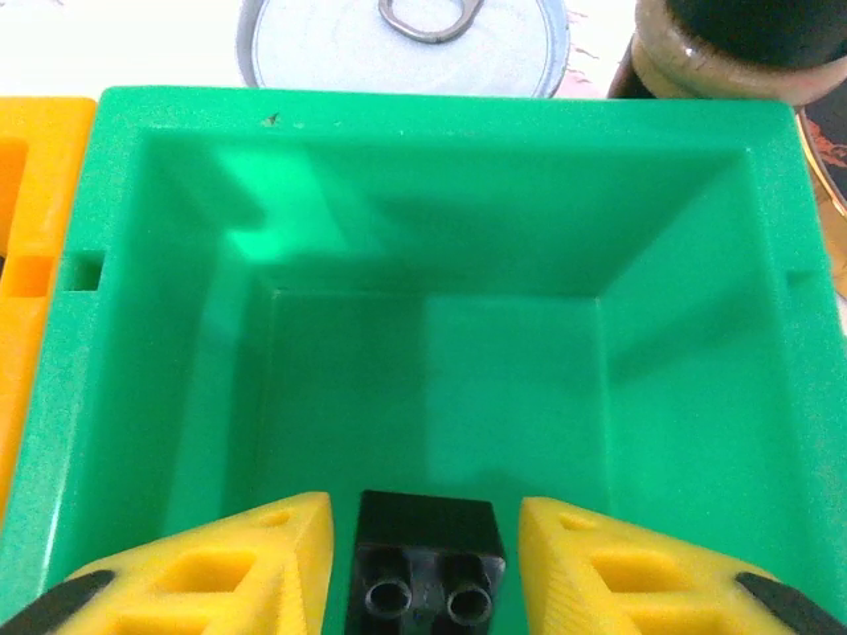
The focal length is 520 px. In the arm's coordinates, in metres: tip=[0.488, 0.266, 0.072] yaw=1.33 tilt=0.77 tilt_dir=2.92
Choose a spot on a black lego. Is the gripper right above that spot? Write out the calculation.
Black lego: at (426, 549)
Spot straight below the gripper: (426, 522)
Offset right in the picture: about 0.000 m
Offset up in the picture: about -0.004 m
Picture right, in the arm's axes = (cos(yaw), sin(yaw)) = (cos(1.33), sin(1.33)) = (0.238, 0.971)
Picture up, in the arm's axes = (-sin(yaw), cos(yaw)) = (-0.971, 0.238)
Move = offset right * picture right + offset up * picture up = 0.000 * (0.238, 0.971) + (-0.004) * (-0.971, 0.238) = (0.004, -0.001) m
New position = tip + move = (0.488, 0.266) + (0.004, -0.001) = (0.492, 0.265) m
Length of the move = sqrt(0.004^2 + (-0.001)^2) = 0.004 m
Lined up (within 0.02 m)? 0.004 < 0.02, so yes
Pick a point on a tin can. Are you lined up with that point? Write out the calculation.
Tin can: at (404, 40)
Spot straight below the gripper: (426, 522)
Offset right in the picture: about -0.005 m
Offset up in the picture: about 0.104 m
Picture right, in the arm's axes = (cos(yaw), sin(yaw)) = (cos(1.33), sin(1.33)) = (0.238, 0.971)
Picture up, in the arm's axes = (-sin(yaw), cos(yaw)) = (-0.971, 0.238)
Move = offset right * picture right + offset up * picture up = -0.005 * (0.238, 0.971) + 0.104 * (-0.971, 0.238) = (-0.102, 0.020) m
New position = tip + move = (0.488, 0.266) + (-0.102, 0.020) = (0.386, 0.286) m
Length of the move = sqrt((-0.102)^2 + 0.020^2) = 0.104 m
Lined up (within 0.02 m)? 0.104 >= 0.02, so no
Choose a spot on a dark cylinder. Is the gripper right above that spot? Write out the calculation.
Dark cylinder: at (735, 40)
Spot straight below the gripper: (426, 522)
Offset right in the picture: about 0.053 m
Offset up in the picture: about 0.077 m
Picture right, in the arm's axes = (cos(yaw), sin(yaw)) = (cos(1.33), sin(1.33)) = (0.238, 0.971)
Picture up, in the arm's axes = (-sin(yaw), cos(yaw)) = (-0.971, 0.238)
Move = offset right * picture right + offset up * picture up = 0.053 * (0.238, 0.971) + 0.077 * (-0.971, 0.238) = (-0.062, 0.070) m
New position = tip + move = (0.488, 0.266) + (-0.062, 0.070) = (0.426, 0.336) m
Length of the move = sqrt((-0.062)^2 + 0.070^2) = 0.094 m
Lined up (within 0.02 m)? 0.094 >= 0.02, so no
